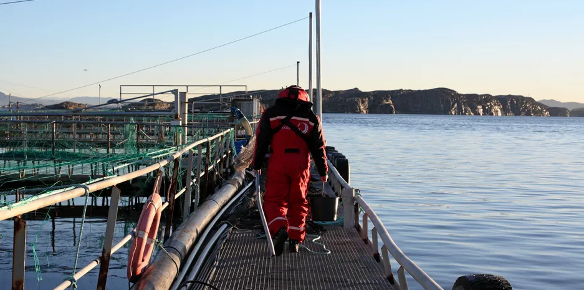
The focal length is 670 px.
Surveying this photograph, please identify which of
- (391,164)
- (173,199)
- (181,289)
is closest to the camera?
(181,289)

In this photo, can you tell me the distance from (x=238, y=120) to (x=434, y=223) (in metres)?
5.69

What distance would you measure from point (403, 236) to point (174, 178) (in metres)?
8.35

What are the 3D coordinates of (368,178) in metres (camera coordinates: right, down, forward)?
(3.26, 1.42, 28.67)

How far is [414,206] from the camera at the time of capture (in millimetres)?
19435

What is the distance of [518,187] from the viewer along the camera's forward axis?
1018 inches

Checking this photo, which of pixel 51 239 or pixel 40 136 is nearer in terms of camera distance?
pixel 51 239

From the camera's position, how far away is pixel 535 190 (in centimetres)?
2497

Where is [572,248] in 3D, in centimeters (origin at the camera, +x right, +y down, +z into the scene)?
(573, 211, 1365)

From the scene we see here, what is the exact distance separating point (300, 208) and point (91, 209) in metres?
10.5

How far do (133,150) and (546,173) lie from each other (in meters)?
22.5

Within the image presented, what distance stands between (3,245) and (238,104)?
45.4 feet

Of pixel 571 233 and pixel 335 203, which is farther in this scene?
pixel 571 233

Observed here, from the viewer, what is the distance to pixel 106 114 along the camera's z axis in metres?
18.3

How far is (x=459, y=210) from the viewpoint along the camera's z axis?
1886cm

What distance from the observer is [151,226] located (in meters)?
5.93

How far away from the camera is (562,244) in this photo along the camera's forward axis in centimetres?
1408

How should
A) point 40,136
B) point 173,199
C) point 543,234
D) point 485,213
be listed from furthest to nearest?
point 40,136
point 485,213
point 543,234
point 173,199

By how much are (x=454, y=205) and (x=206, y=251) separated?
14.0 m

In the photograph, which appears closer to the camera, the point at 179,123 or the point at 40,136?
the point at 179,123

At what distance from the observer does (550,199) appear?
22206 millimetres

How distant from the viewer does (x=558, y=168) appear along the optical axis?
122ft

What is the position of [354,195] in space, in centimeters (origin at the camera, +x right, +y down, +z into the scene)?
(79, 64, 851)
